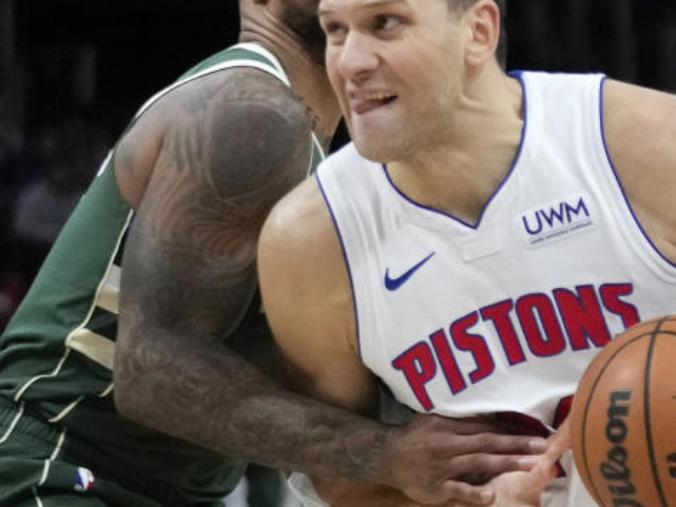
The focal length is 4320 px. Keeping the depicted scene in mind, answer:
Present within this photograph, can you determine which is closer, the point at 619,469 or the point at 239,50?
the point at 619,469

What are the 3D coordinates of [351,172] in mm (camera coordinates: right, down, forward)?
(26, -158, 8422)

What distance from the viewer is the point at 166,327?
334 inches

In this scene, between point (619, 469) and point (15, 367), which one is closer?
point (619, 469)

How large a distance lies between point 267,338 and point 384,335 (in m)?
0.90

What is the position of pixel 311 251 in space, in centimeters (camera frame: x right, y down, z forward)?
(-5, 0, 827)

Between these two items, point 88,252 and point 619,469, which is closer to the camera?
point 619,469

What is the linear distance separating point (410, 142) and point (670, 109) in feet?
1.63

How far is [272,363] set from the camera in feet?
29.5

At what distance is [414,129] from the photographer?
8.10 meters

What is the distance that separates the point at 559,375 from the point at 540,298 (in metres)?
0.16

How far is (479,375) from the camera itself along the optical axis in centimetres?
816

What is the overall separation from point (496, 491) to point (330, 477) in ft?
2.18

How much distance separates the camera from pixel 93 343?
887 centimetres

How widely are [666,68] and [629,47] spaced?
0.57 metres

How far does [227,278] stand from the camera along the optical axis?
8640mm

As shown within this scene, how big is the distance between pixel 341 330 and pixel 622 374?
3.28 ft

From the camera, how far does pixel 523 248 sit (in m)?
8.11

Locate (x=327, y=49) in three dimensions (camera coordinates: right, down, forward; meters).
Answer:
(-0.02, -0.40, 8.51)

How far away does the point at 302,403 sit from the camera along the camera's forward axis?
8.41 m

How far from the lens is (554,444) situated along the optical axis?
25.6 ft
